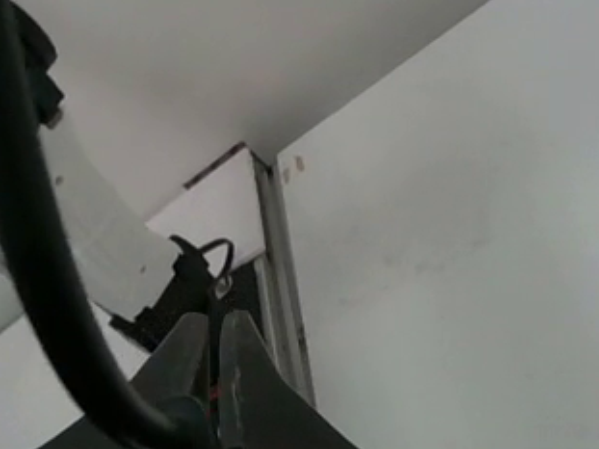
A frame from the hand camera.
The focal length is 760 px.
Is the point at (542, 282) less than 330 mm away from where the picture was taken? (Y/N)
N
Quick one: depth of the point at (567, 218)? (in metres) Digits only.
0.529
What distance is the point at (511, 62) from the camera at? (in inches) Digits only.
26.5
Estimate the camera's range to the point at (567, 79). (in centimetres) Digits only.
61.5
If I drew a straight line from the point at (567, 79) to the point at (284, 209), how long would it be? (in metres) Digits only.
0.291
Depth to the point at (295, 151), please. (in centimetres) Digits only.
82.2
